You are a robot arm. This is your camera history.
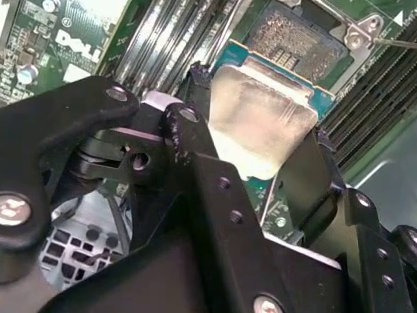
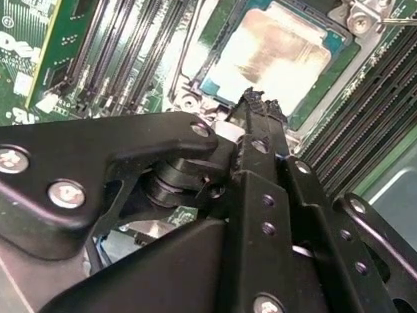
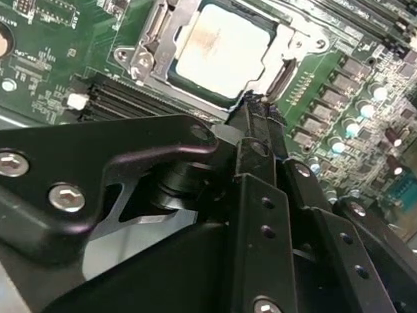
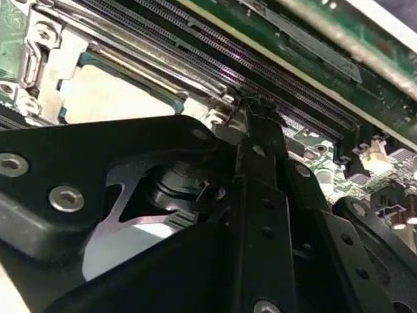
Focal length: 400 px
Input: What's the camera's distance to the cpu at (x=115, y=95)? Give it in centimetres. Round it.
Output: roughly 15 centimeters
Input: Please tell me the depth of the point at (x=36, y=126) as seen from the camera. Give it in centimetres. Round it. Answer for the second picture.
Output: roughly 8 centimeters
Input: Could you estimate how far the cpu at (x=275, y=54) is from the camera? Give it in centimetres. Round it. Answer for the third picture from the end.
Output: roughly 17 centimeters
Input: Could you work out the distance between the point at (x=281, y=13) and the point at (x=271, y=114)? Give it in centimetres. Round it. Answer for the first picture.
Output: roughly 8 centimeters
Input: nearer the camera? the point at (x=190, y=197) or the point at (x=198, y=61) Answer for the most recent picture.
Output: the point at (x=190, y=197)
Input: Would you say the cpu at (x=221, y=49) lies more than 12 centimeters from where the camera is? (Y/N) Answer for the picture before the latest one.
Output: Y
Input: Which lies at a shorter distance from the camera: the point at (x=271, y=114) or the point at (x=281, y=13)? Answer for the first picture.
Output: the point at (x=271, y=114)
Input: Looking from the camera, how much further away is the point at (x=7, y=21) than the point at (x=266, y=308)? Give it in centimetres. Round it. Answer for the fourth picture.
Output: roughly 8 centimeters
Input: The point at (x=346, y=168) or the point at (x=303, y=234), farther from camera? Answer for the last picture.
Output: the point at (x=346, y=168)
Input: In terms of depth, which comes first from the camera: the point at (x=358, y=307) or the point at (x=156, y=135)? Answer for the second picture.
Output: the point at (x=358, y=307)
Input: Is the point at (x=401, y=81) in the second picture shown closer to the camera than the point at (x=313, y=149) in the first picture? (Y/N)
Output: N
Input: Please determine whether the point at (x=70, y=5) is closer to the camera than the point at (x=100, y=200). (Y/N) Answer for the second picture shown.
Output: N
